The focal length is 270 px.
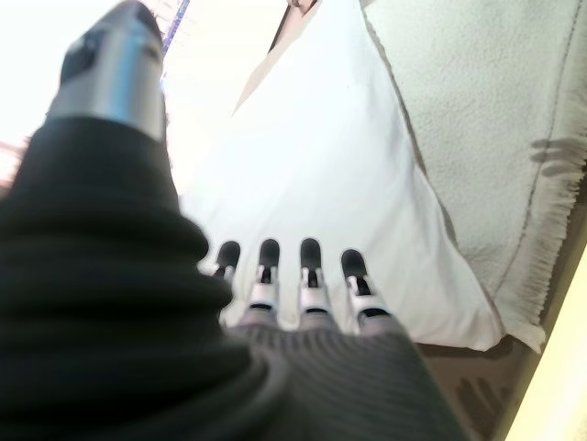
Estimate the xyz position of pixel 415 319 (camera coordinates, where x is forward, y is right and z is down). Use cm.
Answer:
(37.2, 20.1, 12.9)

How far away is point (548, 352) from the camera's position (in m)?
0.404

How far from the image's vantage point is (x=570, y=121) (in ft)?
1.227

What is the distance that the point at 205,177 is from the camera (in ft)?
3.335

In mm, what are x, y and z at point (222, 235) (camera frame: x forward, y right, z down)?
(770, -129, 32)

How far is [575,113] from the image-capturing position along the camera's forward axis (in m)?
0.373

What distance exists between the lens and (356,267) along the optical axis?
0.138 meters

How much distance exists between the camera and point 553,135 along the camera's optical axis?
37.7 cm

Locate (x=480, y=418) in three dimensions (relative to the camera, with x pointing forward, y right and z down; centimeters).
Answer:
(40.7, 32.2, 29.4)

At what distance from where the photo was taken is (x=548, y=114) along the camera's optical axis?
1.240ft

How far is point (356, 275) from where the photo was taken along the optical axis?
5.25 inches

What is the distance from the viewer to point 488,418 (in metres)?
0.404
